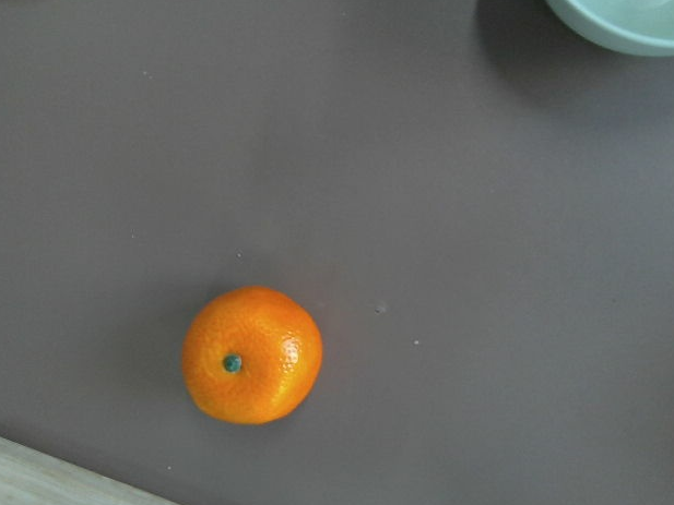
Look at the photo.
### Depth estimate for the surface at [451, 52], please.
Approx. 0.270 m.

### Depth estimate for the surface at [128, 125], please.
Approx. 0.298 m.

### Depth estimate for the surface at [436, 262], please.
Approx. 0.273 m.

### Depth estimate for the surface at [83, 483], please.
Approx. 0.296 m.

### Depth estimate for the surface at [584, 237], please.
Approx. 0.261 m.

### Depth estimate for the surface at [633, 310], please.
Approx. 0.258 m.

